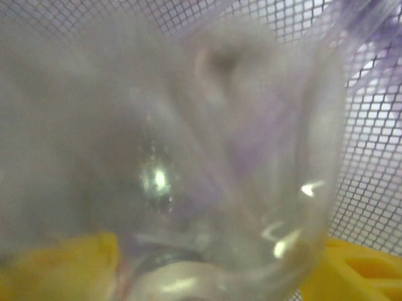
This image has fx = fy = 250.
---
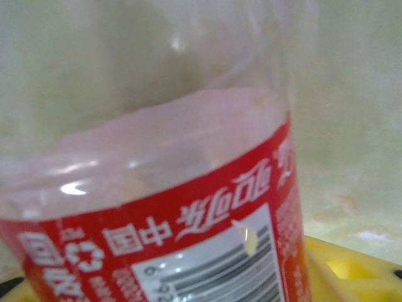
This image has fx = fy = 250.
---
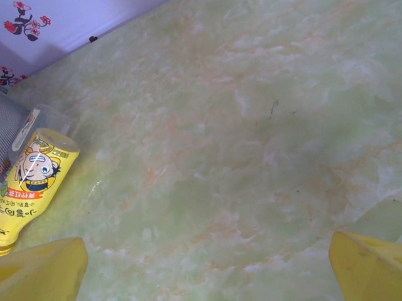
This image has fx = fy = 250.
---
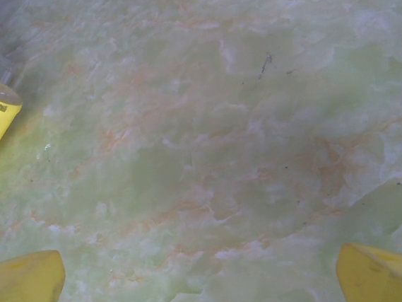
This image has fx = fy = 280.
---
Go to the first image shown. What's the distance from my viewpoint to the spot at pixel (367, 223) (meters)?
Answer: About 0.400 metres from the camera.
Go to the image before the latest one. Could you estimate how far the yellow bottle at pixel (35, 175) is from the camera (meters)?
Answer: About 0.337 metres from the camera.
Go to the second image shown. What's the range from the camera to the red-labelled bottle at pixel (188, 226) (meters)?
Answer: It's about 0.045 metres away.
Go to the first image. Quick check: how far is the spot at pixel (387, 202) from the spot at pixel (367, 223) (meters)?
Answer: The distance is about 0.046 metres.
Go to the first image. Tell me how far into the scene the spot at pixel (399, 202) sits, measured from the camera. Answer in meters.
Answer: Approximately 0.382 metres.
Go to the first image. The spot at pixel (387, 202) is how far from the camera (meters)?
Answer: Maybe 0.390 metres.
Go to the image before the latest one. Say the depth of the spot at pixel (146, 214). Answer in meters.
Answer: Its depth is about 0.288 metres.
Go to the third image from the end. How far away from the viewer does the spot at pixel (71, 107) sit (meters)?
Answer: 0.084 metres.
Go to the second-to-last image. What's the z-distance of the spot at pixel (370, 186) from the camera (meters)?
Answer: About 0.192 metres from the camera.
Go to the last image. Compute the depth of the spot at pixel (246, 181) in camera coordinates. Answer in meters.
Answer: Around 0.212 metres.
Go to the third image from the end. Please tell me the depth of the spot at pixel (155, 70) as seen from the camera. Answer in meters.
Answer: About 0.082 metres.
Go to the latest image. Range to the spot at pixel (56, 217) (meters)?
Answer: Depth: 0.271 metres.
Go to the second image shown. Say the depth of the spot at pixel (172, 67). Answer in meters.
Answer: 0.082 metres.
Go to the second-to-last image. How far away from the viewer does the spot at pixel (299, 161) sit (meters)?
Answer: That's 0.227 metres.
